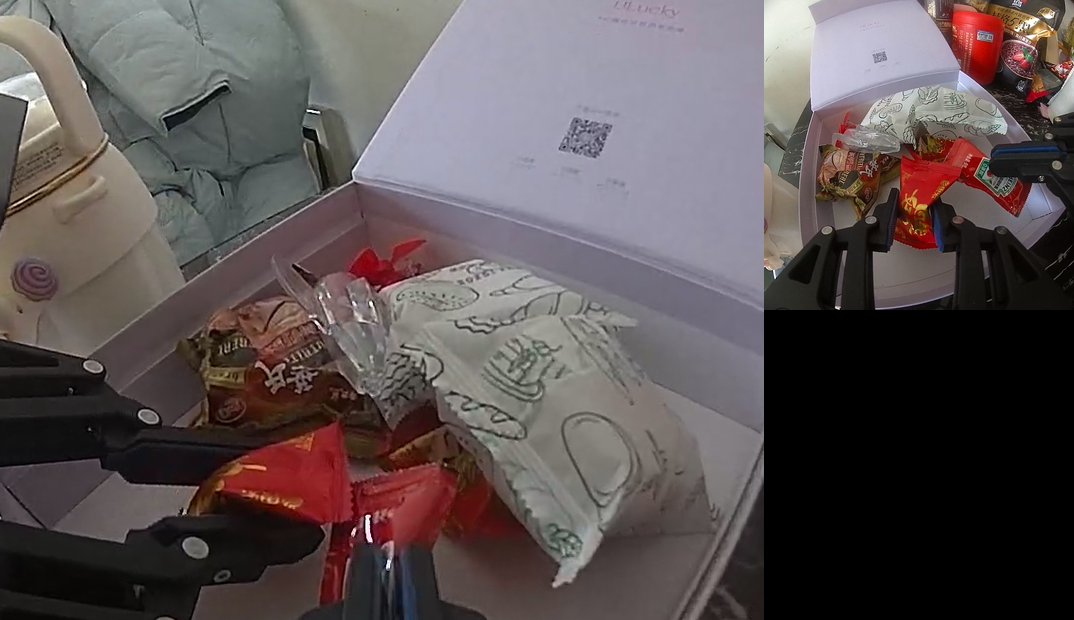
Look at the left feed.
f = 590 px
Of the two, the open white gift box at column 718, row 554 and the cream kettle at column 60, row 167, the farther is the cream kettle.
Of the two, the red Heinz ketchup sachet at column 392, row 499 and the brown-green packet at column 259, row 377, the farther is the brown-green packet.
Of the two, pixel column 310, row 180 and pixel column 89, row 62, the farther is pixel column 310, row 180.
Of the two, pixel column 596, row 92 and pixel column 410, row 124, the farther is pixel column 410, row 124.
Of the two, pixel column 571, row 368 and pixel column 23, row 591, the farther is pixel column 571, row 368.
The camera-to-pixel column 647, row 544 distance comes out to 17.0 cm.
